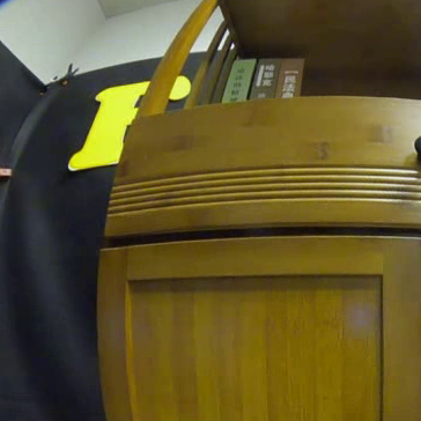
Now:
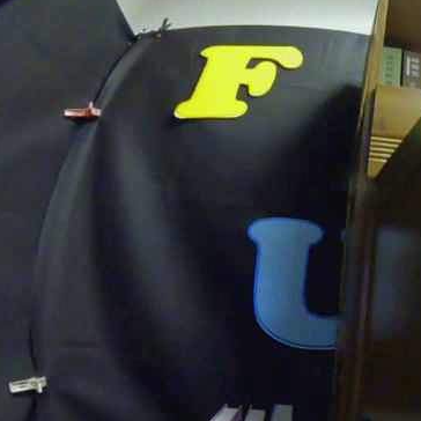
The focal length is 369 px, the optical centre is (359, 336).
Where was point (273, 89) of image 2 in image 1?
hidden
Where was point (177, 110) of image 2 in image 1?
[70, 162]
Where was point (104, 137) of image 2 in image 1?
[15, 195]
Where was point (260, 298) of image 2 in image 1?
hidden
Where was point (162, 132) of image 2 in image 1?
[60, 186]
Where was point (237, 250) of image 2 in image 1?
hidden
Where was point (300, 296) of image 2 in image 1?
hidden
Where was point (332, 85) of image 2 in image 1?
hidden
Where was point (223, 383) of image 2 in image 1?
out of view
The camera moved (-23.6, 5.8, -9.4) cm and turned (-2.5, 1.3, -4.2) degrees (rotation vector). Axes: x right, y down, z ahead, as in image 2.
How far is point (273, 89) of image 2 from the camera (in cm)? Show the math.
Match in image 1: hidden, so can't triangulate
Estimated depth ≈ 70.4 cm
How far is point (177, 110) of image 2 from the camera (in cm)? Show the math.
Match in image 1: (70, 162)
Lens distortion: too large to triangulate
Estimated depth ≈ 65.5 cm
